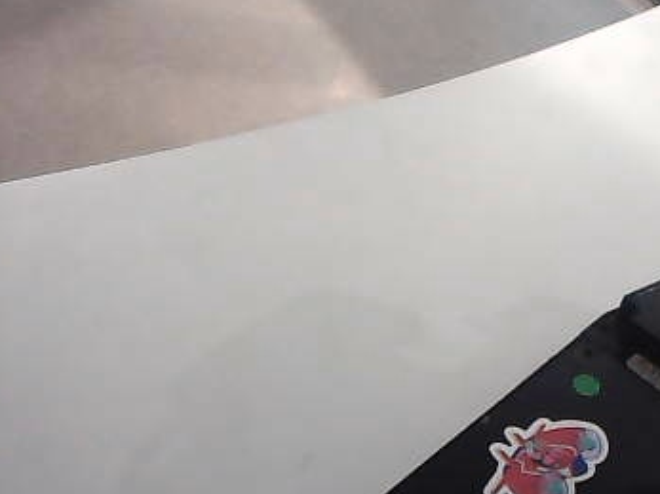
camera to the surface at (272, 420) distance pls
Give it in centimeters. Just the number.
33.1
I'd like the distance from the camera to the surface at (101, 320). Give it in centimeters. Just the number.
35.4
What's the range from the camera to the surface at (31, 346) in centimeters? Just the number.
34.4
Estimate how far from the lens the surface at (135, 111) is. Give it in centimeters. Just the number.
144.3
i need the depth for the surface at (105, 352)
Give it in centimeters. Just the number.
34.5
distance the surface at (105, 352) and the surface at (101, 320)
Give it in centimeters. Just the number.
1.5
